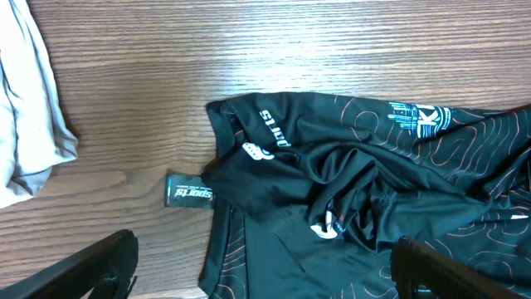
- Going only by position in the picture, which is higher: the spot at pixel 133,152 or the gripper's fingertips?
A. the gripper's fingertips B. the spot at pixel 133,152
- B
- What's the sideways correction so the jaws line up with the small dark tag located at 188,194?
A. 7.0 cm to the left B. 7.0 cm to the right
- A
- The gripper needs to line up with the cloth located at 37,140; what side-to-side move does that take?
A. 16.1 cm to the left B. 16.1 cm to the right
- A
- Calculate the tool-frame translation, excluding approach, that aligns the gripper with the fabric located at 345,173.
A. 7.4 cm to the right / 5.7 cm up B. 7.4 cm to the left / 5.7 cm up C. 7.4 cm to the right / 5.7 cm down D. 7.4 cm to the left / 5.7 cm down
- C
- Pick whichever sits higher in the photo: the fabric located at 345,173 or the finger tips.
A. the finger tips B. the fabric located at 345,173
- B
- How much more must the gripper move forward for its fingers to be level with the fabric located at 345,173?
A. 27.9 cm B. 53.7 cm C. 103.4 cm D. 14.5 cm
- D
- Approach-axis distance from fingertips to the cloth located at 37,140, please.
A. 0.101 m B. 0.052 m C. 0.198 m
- A
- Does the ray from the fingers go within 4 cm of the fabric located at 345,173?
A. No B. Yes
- A
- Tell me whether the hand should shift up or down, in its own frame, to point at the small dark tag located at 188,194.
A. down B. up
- A
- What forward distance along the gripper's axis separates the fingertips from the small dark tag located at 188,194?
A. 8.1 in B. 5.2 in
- B
